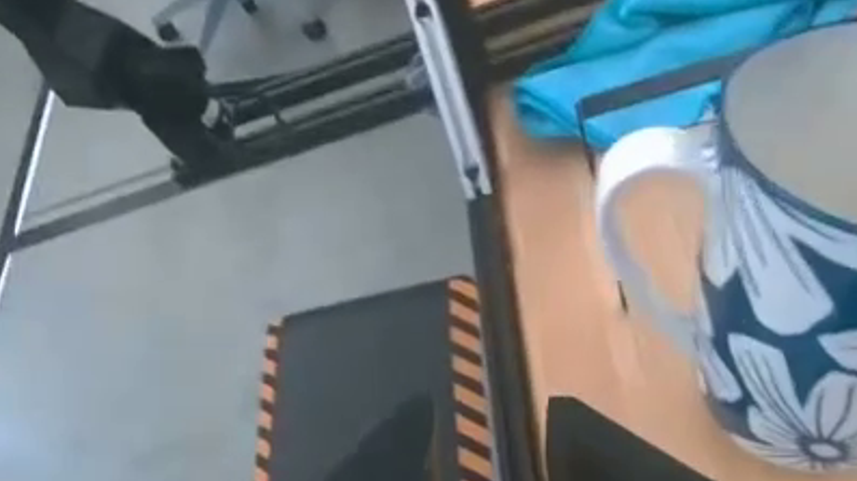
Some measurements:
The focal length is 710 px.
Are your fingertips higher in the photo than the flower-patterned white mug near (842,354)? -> no
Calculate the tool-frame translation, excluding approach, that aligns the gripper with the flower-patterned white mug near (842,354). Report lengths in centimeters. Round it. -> 12cm right, 3cm down
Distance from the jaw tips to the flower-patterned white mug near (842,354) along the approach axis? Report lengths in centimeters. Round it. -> 10cm
